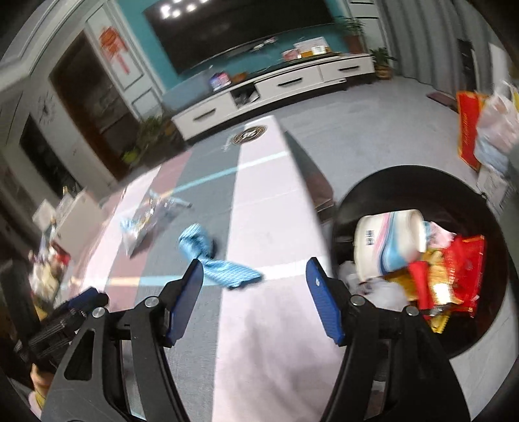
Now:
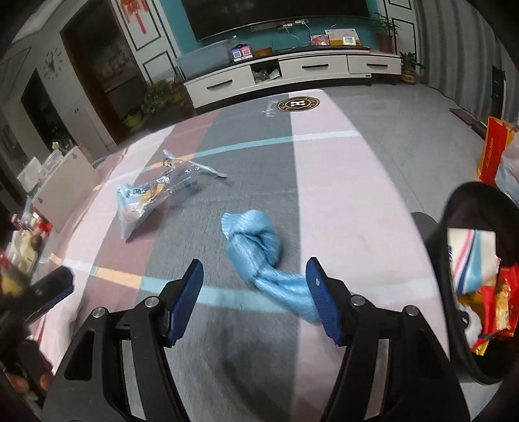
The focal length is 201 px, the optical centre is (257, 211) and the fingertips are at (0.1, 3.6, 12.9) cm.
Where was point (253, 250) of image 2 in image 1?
[191, 247]
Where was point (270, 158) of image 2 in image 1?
[220, 187]
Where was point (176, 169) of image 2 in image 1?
[159, 203]
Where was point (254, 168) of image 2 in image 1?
[209, 196]
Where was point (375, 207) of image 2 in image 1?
[284, 211]
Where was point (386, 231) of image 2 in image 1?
[288, 228]
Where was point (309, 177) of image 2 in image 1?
[242, 196]
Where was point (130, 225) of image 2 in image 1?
[131, 246]
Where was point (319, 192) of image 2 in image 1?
[247, 206]
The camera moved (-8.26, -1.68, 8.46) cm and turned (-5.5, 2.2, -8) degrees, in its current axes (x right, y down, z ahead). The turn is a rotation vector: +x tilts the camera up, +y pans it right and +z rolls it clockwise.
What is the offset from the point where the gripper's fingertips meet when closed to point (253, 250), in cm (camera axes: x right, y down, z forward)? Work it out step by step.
Match in image 1: (191, 247)
Lens distortion: too large to triangulate
Depth by eye ≈ 13.0 cm
Right of the camera = (x − centre x) × depth ÷ focal length = (253 − 257) × 13.0 ÷ 201 = -0.3 cm
Down from the camera = (y − centre y) × depth ÷ focal length = (250 − 211) × 13.0 ÷ 201 = 2.5 cm
Offset = (right, down, depth) − fingertips = (-0.3, 2.5, 13.0) − (0.1, 3.6, 12.9) = (-0.4, -1.1, 0.1) cm
Is that point where the fingertips would close? yes
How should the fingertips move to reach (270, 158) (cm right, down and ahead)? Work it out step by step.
Match in image 1: (220, 187)
Lens distortion: small
Corrected for the turn = (220, 187) rotated by (5.5, -2.2, 8) degrees = (216, 161)
Parallax in x = 216 − 270 = -54 px
Pixels from centre = 216 − 257 = -41 px
Depth = (focal length × move right − pixels from centre × move ahead) ÷ parallax = (201 × (-8.26) − (-41) × 8.46) ÷ (-54) = (-1660.26 − (-346.86)) ÷ (-54) = -1313.4 ÷ (-54) = 24.3 cm
Right of the camera = (x − centre x) × depth ÷ focal length = (270 − 257) × 24.3 ÷ 201 = 1.6 cm
Down from the camera = (y − centre y) × depth ÷ focal length = (158 − 211) × 24.3 ÷ 201 = -6.4 cm
Offset = (right, down, depth) − fingertips = (1.6, -6.4, 24.3) − (0.1, 3.6, 12.9) = (1.5, -10.0, 11.4) cm
Is that point where the fingertips would close? no
